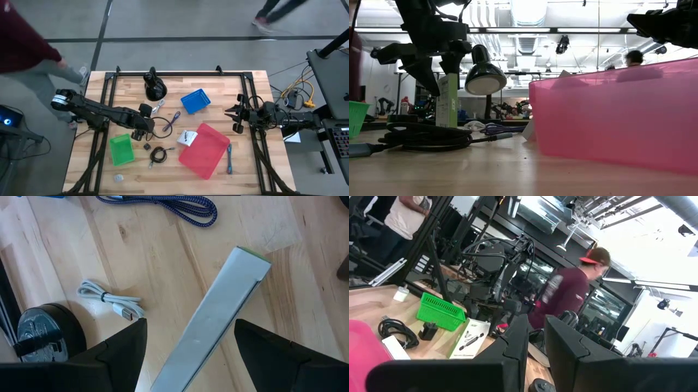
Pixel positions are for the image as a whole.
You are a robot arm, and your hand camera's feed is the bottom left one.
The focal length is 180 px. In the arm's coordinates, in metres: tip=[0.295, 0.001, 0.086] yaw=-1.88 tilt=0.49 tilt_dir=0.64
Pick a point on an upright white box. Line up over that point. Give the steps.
Upright white box: at (210, 324)
Spot straight below the gripper: (192, 326)
Offset right in the image ≈ 0.018 m
Offset up in the image ≈ 0.010 m
Image right, in the arm's axes = (cos(yaw), sin(yaw)) = (cos(-1.88), sin(-1.88)) = (-0.304, -0.953)
Image up, in the arm's axes = (-sin(yaw), cos(yaw)) = (0.953, -0.304)
Move = offset right × image right + offset up × image up = 0.018 × (-0.304, -0.953) + 0.010 × (0.953, -0.304) = (0.004, -0.020) m
New position = tip + move = (0.295, 0.001) + (0.004, -0.020) = (0.299, -0.019) m
Distance to move = √(0.004² + (-0.020)²) = 0.02040 m
Lined up before the move (within 0.02 m)? 0.02040 ≥ 0.02, so no
